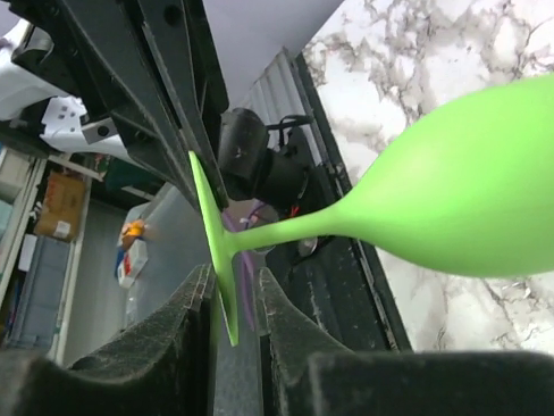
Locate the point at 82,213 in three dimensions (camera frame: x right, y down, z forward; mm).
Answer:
(-1111, 30, 2475)

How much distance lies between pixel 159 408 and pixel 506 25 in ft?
1.482

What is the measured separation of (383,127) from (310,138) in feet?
0.384

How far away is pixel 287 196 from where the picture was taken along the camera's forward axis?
1.748ft

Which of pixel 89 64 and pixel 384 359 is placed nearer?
pixel 384 359

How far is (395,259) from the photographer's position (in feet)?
1.348

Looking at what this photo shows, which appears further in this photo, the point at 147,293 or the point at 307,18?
the point at 147,293

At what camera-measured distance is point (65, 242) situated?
2.312m

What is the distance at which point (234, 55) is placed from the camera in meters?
0.736

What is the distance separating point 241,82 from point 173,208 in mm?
282

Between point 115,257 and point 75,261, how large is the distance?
41.5 centimetres

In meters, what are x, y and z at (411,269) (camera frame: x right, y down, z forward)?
(0.117, 0.054, 0.393)

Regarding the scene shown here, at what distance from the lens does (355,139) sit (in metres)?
0.516

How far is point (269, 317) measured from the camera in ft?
0.308

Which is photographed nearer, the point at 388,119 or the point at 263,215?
the point at 388,119

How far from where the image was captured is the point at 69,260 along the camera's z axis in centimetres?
225.7

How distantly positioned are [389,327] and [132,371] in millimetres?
361

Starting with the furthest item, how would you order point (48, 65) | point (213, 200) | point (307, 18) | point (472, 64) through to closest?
point (307, 18)
point (472, 64)
point (48, 65)
point (213, 200)

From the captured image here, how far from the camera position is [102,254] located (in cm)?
261.0

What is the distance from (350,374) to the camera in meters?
0.032

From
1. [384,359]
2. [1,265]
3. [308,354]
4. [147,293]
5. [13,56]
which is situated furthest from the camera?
[1,265]

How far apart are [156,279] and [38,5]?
2.273ft

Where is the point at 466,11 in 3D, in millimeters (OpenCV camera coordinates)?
(186, -193, 451)
